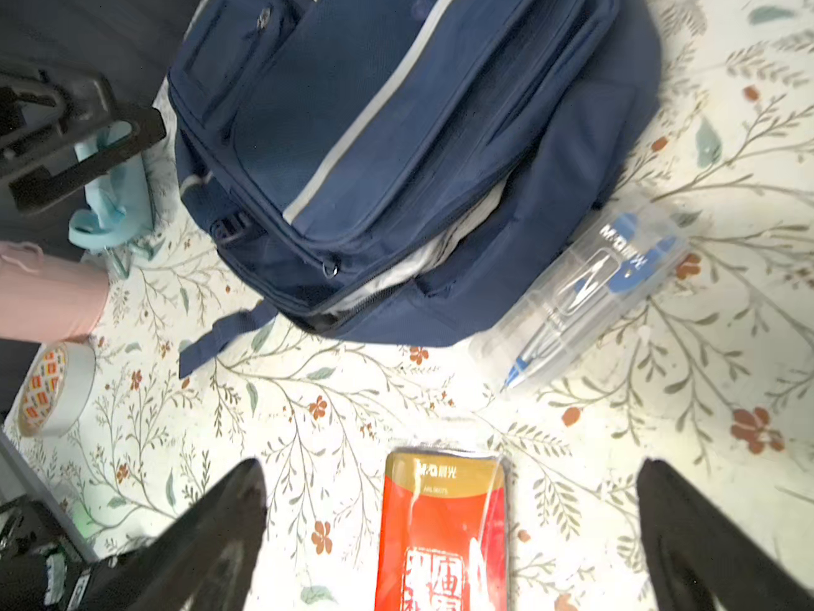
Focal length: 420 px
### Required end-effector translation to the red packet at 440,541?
0.01 meters to the left, 0.14 meters down and 0.07 meters forward.

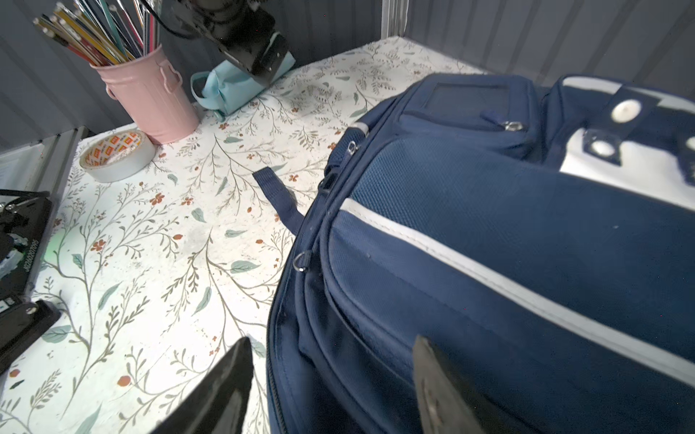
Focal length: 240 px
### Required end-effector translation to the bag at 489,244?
0.10 meters to the right, 0.00 meters up and 0.06 meters forward.

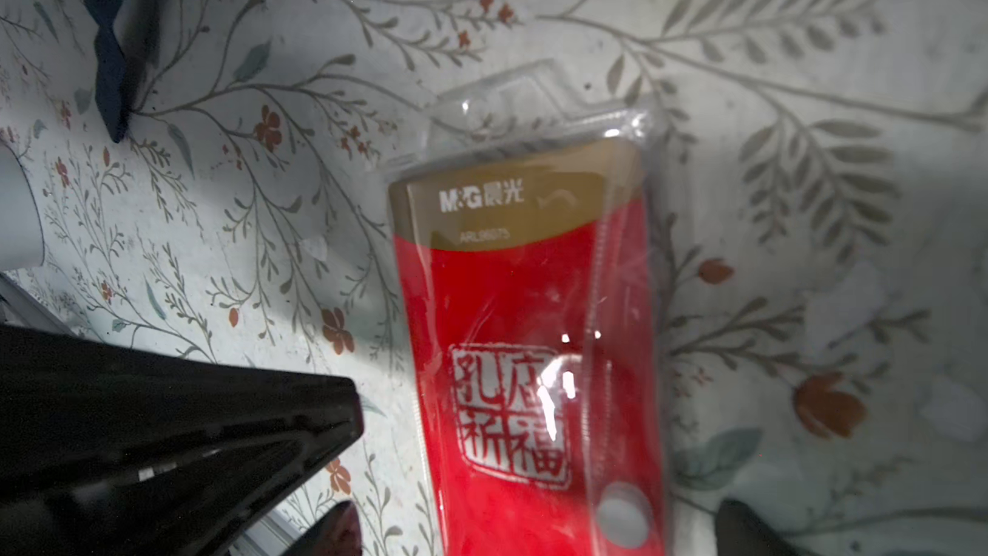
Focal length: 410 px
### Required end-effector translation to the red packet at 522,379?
0.00 meters to the left, 0.02 meters up and 0.02 meters forward.

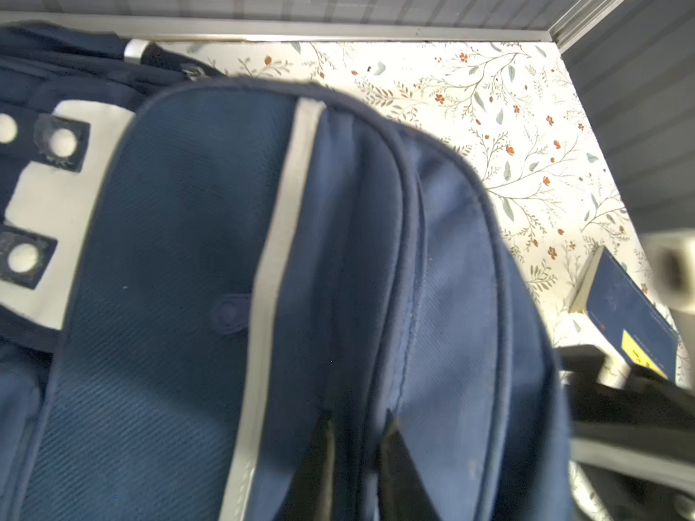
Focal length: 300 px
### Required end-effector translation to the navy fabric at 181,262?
0.07 meters to the left, 0.03 meters up and 0.05 meters forward.

